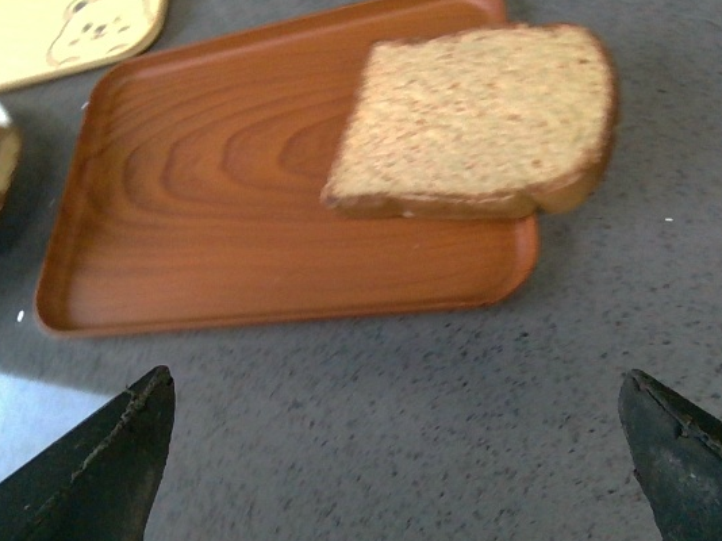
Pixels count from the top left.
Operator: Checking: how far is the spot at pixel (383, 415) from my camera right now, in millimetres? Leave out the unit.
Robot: 261
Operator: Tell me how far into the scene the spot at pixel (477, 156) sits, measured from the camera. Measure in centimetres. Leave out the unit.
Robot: 26.9
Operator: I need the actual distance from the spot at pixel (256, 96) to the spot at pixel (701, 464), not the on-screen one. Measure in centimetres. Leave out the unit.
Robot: 35.5
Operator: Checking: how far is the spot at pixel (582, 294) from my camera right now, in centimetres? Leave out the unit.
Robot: 26.0
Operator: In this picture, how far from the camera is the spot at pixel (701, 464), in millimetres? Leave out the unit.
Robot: 80
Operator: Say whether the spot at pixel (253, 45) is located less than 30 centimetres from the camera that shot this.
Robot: No
